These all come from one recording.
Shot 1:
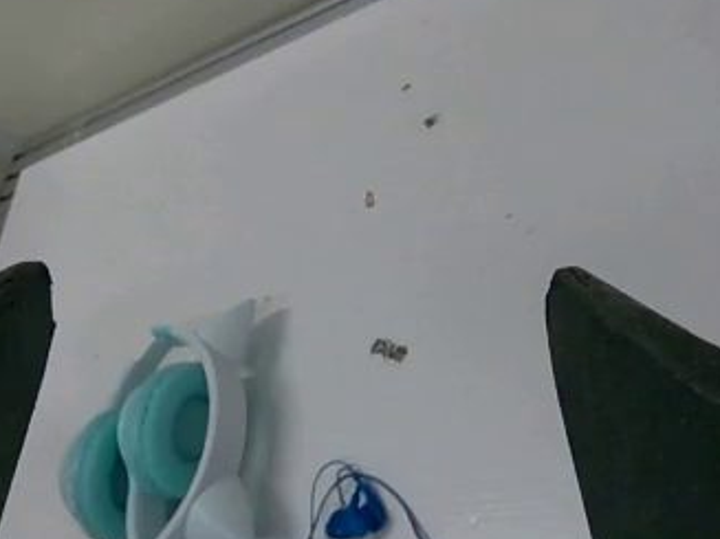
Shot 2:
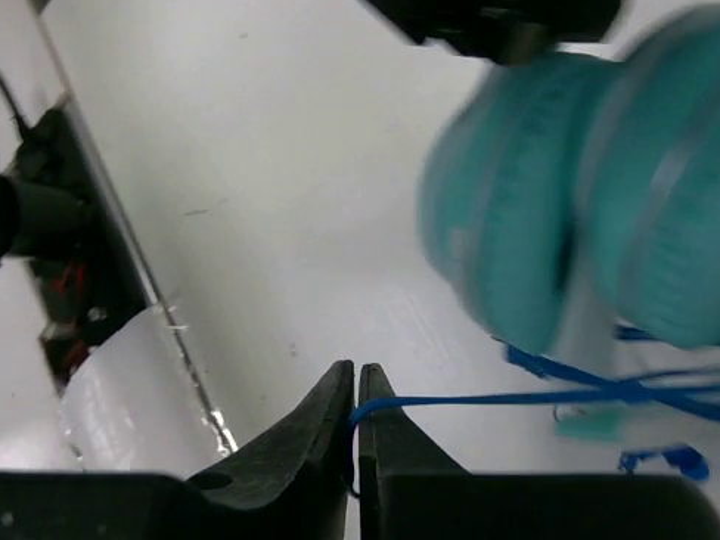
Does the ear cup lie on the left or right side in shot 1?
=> left
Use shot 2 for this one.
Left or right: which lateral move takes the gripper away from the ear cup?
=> left
